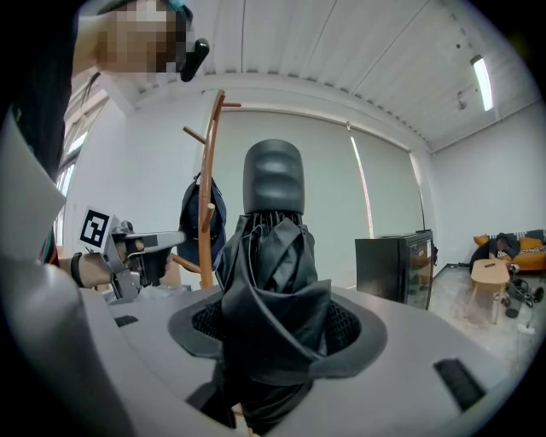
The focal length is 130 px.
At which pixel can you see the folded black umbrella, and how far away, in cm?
(272, 256), 8.0 cm

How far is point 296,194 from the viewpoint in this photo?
0.330ft

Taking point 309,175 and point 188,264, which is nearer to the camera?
point 188,264

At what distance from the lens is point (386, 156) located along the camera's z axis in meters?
1.60

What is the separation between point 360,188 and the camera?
4.586 feet

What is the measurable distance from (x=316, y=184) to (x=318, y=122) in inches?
36.66

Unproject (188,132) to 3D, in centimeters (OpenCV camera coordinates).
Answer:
(-28.0, -27.9, 32.3)

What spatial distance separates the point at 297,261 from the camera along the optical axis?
8.1 centimetres

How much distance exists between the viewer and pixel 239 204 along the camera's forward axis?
114.4 cm

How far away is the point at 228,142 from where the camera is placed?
119.4 cm

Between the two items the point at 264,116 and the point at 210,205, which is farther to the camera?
the point at 264,116

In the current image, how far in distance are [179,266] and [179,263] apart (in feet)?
2.43

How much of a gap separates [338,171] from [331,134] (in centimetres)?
54.7

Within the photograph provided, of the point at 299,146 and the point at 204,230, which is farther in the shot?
the point at 299,146

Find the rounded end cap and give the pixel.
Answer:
[274,174]

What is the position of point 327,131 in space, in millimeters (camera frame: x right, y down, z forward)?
(666, -1146, 1421)

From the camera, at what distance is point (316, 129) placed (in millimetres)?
1391

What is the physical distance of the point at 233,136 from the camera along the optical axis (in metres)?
1.21

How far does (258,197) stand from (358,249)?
0.96 m
